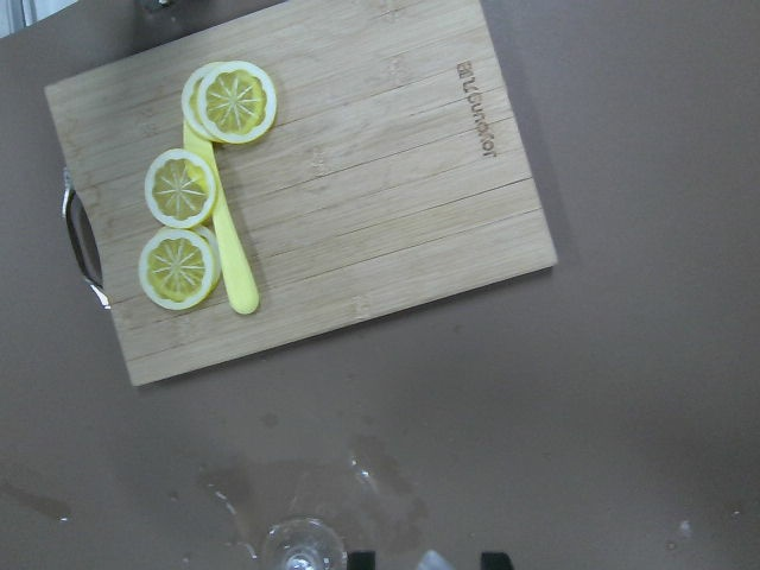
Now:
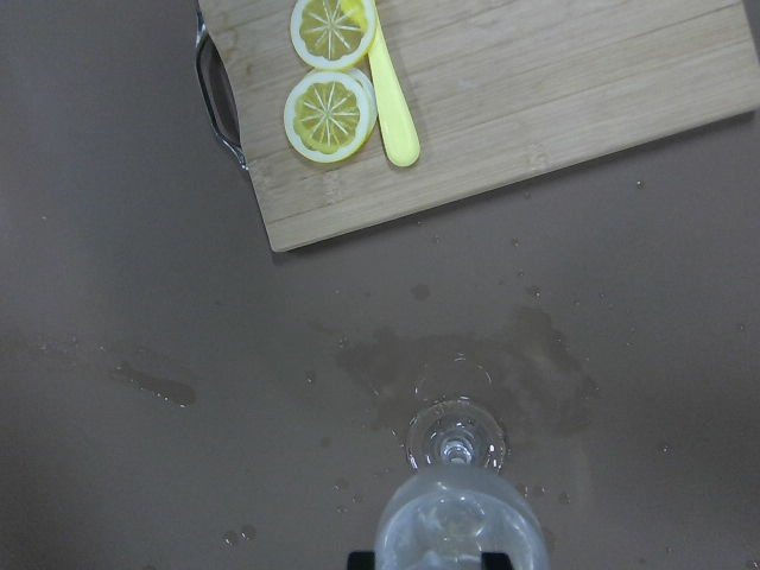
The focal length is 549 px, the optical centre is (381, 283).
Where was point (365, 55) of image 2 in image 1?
[209, 215]
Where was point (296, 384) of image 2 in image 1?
[159, 502]
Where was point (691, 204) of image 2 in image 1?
[502, 346]
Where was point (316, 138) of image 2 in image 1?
[167, 287]
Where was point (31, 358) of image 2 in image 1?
out of view
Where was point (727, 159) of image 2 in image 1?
[531, 307]
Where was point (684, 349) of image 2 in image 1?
[500, 474]
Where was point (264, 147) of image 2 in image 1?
[124, 292]
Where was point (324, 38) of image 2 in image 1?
[173, 200]
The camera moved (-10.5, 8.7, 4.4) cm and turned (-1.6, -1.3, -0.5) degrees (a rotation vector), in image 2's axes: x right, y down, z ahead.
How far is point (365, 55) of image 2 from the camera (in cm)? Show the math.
Match in image 1: (209, 215)
Lens distortion: small
Without the rotation = (209, 215) rotated by (1.6, 1.3, 0.5) degrees = (223, 198)
Parallax in y = 198 - 55 = 143 px
Pixels from centre = 198 - 283 = -85 px
Depth = (focal length * move down - pixels from centre * move ahead) / parallax = (549 * 8.7 - (-85) * 4.4) / 143 = (4776.3 - (-374)) / 143 = 5150.3 / 143 = 36.0 cm
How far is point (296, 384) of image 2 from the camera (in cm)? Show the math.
Match in image 1: (159, 502)
Lens distortion: small
Without the rotation = (159, 502) rotated by (1.6, 1.3, 0.5) degrees = (174, 481)
Parallax in x = 174 - 296 = -122 px
Pixels from centre = 174 - 381 = -207 px
Depth = (focal length * move right - pixels from centre * move ahead) / parallax = (549 * (-10.5) - (-207) * 4.4) / (-122) = (-5764.5 - (-910.8)) / (-122) = -4853.7 / (-122) = 39.8 cm
